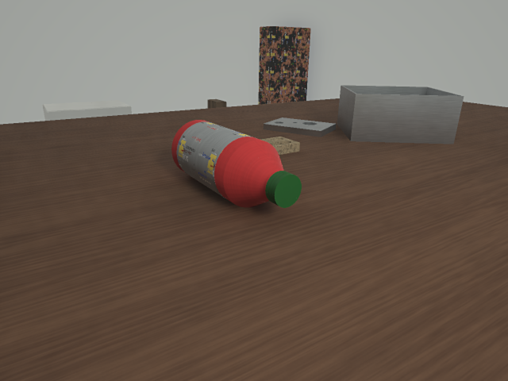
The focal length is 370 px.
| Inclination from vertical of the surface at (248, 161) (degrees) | 41 |
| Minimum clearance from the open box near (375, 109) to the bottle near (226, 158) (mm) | 267 |
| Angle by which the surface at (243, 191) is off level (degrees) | 74 |
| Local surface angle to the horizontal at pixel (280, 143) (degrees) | 3 |
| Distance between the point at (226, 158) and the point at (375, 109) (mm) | 373 |
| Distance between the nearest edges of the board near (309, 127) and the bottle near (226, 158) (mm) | 252 |
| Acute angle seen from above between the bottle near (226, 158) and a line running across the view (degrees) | 56 |
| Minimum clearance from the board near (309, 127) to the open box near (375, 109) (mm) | 11 |
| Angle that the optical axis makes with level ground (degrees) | 21 |
